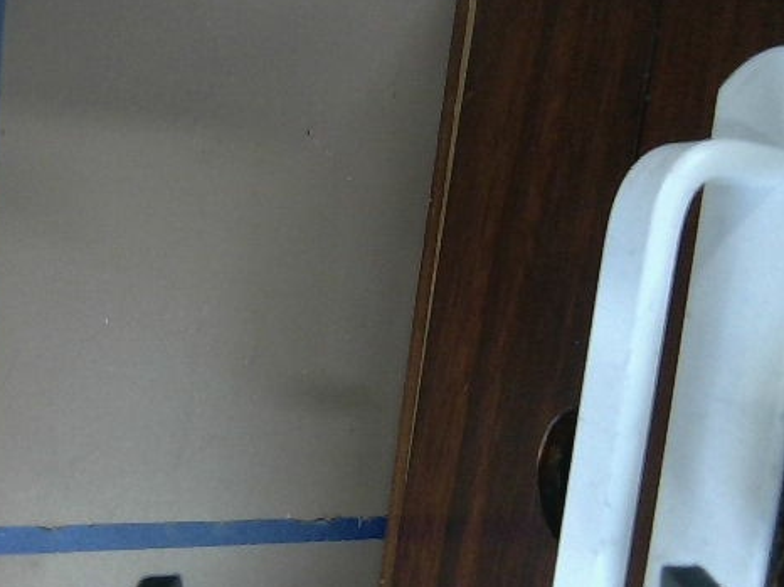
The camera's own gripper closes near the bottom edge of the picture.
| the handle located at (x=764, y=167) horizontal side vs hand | right |
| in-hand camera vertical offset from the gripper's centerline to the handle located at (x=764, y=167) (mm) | up by 85 |
